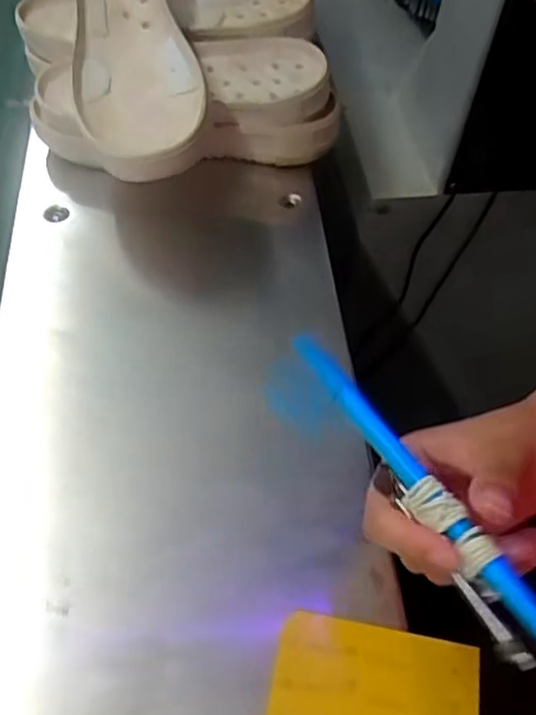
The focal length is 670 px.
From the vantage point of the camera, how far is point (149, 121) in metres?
0.45

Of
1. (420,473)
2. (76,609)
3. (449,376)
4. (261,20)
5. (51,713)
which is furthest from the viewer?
(449,376)

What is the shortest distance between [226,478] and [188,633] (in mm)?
86

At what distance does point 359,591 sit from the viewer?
1.157 ft

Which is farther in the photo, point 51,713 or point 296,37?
point 296,37

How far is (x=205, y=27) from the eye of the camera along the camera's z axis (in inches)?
21.64

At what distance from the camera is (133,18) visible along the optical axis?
514 millimetres

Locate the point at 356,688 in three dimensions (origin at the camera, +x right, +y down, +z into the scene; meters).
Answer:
(0.043, 0.159, 0.322)

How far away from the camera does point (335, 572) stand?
0.36 metres

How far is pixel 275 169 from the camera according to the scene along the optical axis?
541mm

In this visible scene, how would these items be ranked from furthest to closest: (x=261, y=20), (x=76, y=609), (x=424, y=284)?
1. (x=424, y=284)
2. (x=261, y=20)
3. (x=76, y=609)

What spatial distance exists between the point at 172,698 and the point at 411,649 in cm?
11.9

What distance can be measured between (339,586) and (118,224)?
34.6 centimetres

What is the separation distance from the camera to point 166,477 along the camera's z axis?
1.259 feet

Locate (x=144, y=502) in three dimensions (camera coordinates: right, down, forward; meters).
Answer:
(-0.069, 0.081, 0.374)

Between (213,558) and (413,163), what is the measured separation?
1.628ft

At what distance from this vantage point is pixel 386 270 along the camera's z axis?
62.8 centimetres

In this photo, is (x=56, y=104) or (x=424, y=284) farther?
(x=424, y=284)

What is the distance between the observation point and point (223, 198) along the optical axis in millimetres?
567

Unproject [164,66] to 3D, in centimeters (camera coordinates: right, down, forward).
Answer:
(-7.7, -21.7, 50.0)

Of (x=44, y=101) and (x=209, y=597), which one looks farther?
(x=44, y=101)

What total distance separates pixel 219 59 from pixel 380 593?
0.41m

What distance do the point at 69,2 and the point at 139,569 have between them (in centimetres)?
47.1
